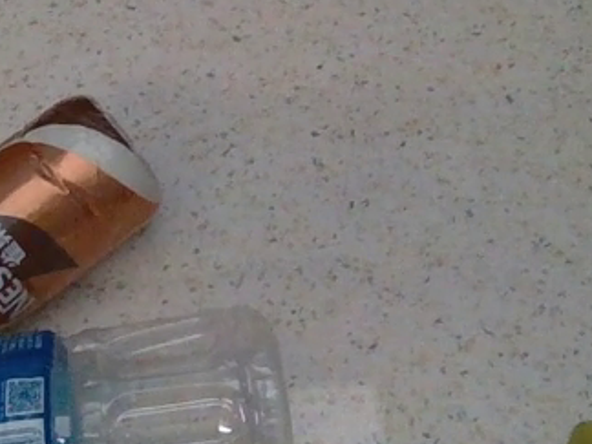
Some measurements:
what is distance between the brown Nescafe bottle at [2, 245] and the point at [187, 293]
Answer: I get 84 mm.
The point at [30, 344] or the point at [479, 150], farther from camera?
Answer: That would be the point at [479, 150].
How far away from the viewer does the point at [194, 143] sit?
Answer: It's roughly 327 mm from the lens.
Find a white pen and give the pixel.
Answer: There isn't a white pen in this view.
